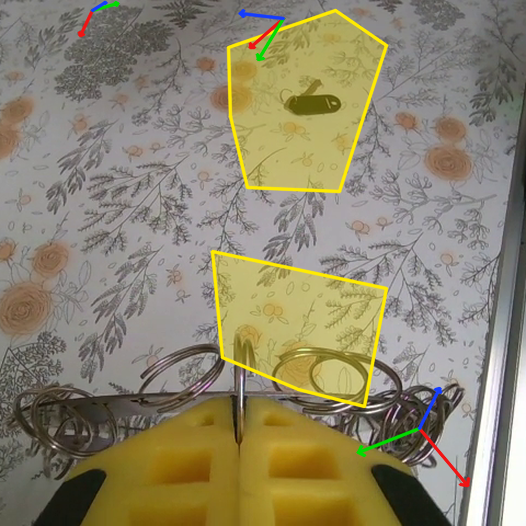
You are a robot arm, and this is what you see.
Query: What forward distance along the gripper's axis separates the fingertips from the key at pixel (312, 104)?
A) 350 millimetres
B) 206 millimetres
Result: A
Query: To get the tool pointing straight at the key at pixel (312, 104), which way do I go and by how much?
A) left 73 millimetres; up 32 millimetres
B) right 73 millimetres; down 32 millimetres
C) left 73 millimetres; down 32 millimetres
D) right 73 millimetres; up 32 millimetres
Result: D
